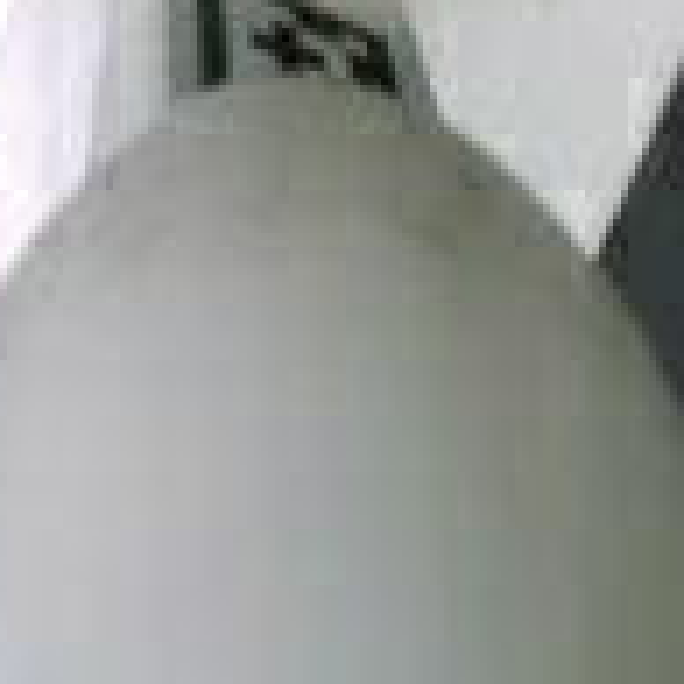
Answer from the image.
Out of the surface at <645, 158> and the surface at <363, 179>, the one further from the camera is the surface at <645, 158>.
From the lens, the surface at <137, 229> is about 6.2 centimeters away.
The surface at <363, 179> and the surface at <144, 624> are 1.7 centimeters apart.
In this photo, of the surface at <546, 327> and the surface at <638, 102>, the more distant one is the surface at <638, 102>.
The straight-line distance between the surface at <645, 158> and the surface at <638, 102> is 4.1 centimeters.
